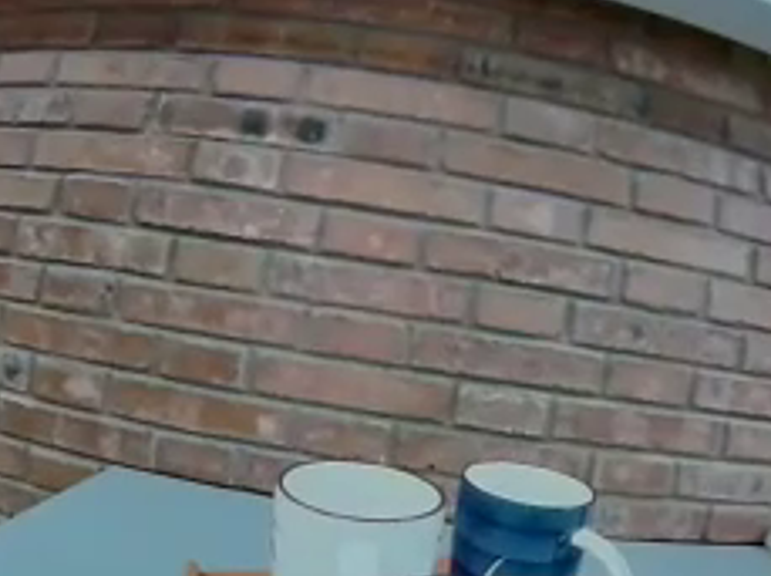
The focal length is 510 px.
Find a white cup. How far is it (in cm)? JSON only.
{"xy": [351, 527], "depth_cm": 19.0}
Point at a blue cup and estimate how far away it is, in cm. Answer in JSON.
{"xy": [523, 520], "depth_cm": 24.0}
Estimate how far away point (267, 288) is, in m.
0.567
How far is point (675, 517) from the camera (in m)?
0.612
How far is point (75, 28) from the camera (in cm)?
53.2
